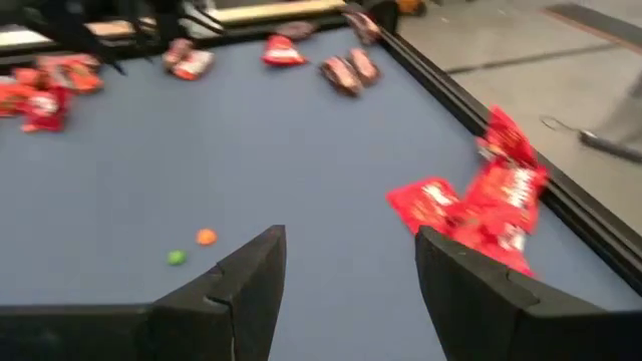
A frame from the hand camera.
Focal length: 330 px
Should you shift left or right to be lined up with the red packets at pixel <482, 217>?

Right.

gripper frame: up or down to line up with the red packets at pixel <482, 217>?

Down.

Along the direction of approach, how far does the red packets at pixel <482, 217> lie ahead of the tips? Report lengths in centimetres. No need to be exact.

17 cm.

